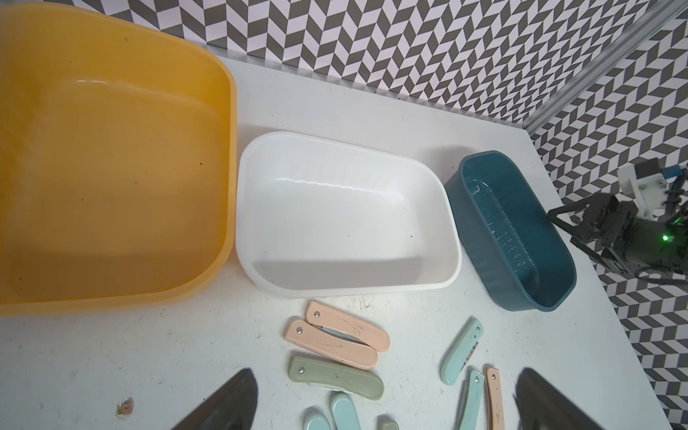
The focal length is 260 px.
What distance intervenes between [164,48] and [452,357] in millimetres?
451

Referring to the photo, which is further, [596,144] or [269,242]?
[596,144]

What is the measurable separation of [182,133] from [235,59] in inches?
7.04

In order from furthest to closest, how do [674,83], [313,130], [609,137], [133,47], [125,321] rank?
[609,137] > [674,83] > [313,130] > [133,47] > [125,321]

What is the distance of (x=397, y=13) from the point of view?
415 millimetres

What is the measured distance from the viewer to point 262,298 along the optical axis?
277 mm

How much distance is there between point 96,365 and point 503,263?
16.98 inches

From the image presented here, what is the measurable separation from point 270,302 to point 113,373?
121 mm

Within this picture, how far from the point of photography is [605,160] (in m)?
0.564

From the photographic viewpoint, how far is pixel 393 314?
0.317 meters

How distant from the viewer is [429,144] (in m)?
0.484

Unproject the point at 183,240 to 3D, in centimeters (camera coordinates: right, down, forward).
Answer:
(-15.3, 2.5, 27.4)

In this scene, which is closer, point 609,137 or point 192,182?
point 192,182

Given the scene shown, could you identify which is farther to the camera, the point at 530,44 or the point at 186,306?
the point at 530,44

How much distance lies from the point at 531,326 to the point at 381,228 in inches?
11.58

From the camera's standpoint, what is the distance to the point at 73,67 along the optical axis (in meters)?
0.293

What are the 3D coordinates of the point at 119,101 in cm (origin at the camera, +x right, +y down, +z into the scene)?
(-23.0, -10.9, 31.1)

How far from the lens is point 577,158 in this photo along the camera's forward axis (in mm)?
618

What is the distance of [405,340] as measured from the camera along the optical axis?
1.011 ft

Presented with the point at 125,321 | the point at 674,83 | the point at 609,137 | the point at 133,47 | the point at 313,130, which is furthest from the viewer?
the point at 609,137

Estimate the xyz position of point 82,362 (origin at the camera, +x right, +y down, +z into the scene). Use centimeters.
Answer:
(-19.5, 10.4, 21.8)

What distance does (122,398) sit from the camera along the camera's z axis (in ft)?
0.704

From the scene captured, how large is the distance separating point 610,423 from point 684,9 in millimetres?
734
